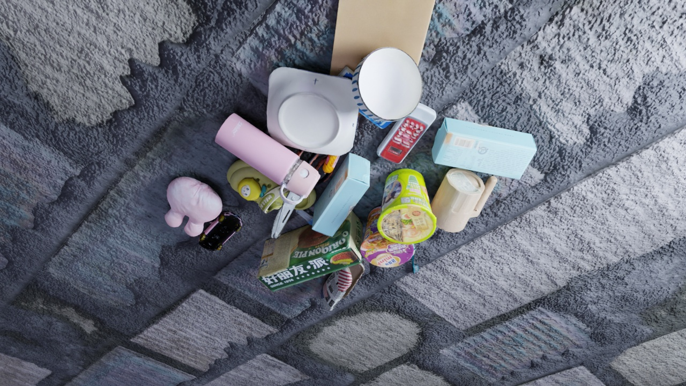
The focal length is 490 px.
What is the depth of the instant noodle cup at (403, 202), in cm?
96.8
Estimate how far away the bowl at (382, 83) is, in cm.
80.4
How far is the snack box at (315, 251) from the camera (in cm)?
109.4
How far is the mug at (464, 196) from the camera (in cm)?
99.1
